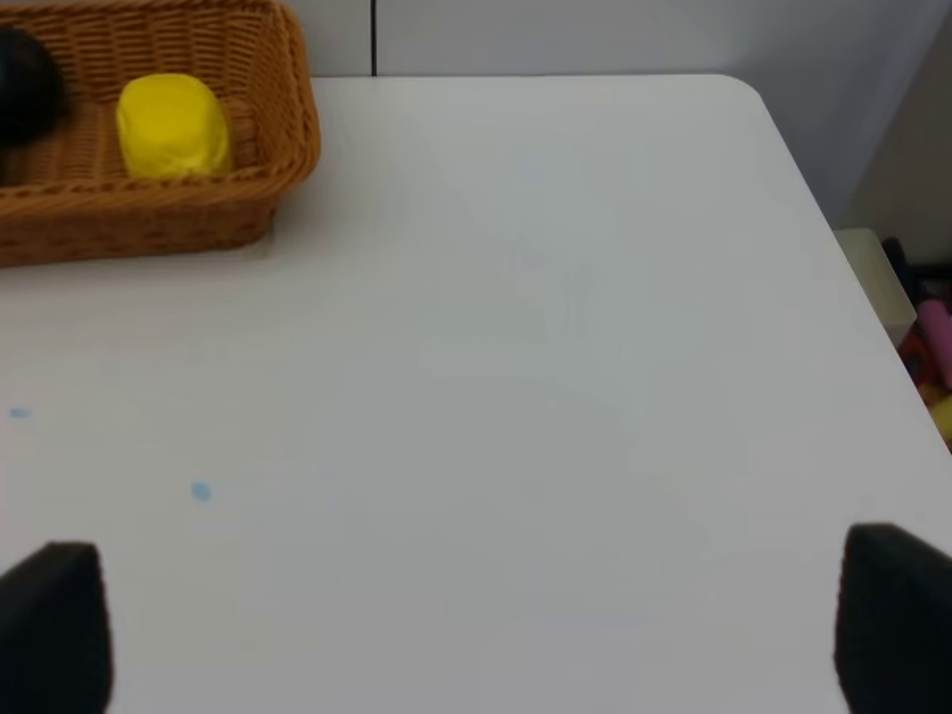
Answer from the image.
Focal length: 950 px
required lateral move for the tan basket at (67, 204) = Left.
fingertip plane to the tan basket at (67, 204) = 0.359 m.
